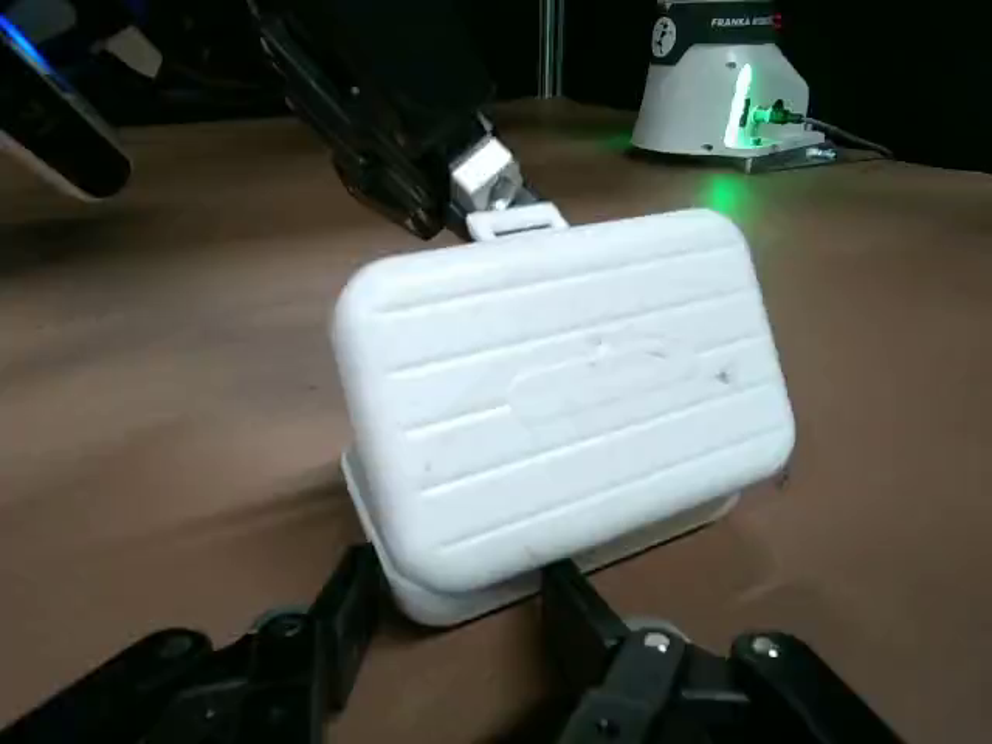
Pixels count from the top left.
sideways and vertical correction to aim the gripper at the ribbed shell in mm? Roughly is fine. Pointing the fingers straight at the ribbed shell calls for a shift of 23 millimeters to the right and 47 millimeters up.
